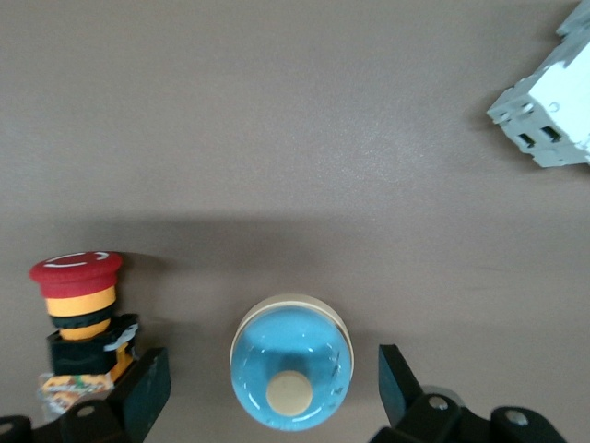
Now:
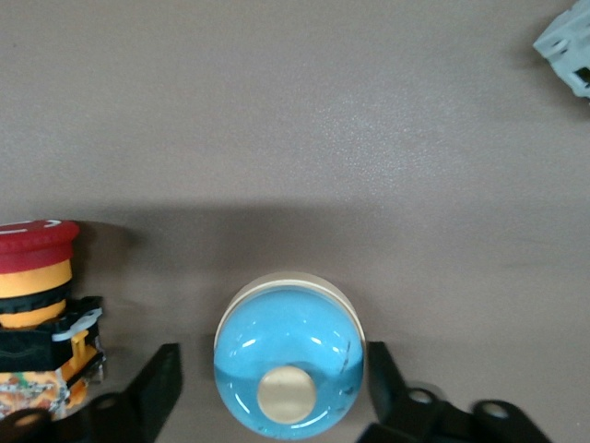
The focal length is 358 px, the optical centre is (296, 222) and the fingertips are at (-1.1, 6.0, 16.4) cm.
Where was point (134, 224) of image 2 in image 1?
[165, 253]
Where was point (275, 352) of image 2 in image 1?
[280, 360]
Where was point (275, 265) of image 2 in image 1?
[279, 288]
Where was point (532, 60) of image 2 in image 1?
[486, 124]
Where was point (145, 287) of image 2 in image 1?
[173, 306]
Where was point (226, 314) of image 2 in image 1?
[240, 329]
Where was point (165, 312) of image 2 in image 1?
[189, 326]
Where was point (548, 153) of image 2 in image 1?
[501, 198]
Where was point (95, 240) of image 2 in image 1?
[133, 267]
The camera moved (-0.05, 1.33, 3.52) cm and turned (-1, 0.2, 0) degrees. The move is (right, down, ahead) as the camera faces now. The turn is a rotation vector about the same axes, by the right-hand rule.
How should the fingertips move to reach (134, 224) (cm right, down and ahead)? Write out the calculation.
Match in image 1: (165, 253)
Lens distortion: small
With the camera's turn undone = (165, 253) rotated by (1, -0.2, 0) degrees = (164, 247)
Disparity in x = 164 − 134 = 30 px
Pixels from centre = 164 − 296 = -132 px
Depth = (focal length × move right − pixels from centre × move ahead) / disparity = (358 × (-0.05) − (-132) × 3.52) / 30 = (-17.9 − (-464.64)) / 30 = 446.74 / 30 = 14.9 cm
Right of the camera = (x − centre x) × depth / focal length = (134 − 296) × 14.9 / 358 = -6.7 cm
Down from the camera = (y − centre y) × depth / focal length = (224 − 222) × 14.9 / 358 = 0.1 cm
From the fingertips = (right, down, depth) − fingertips = (-6.7, 0.1, 14.9) − (-1.1, 6.0, 16.4) = (-5.6, -5.9, -1.5) cm
Between the fingers? no
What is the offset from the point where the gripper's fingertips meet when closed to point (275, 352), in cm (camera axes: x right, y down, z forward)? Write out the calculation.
Match in image 1: (280, 360)
Lens distortion: small
With the camera's turn undone = (280, 360) rotated by (1, -0.2, 0) degrees = (279, 353)
Disparity in x = 279 − 275 = 4 px, too small to triangulate
Depth ≈ 12.3 cm
Right of the camera = (x − centre x) × depth / focal length = (275 − 296) × 12.3 / 358 = -0.7 cm
Down from the camera = (y − centre y) × depth / focal length = (352 − 222) × 12.3 / 358 = 4.5 cm
From the fingertips = (right, down, depth) − fingertips = (-0.7, 4.5, 12.3) − (-1.1, 6.0, 16.4) = (0.4, -1.5, -4.1) cm
Between the fingers? no
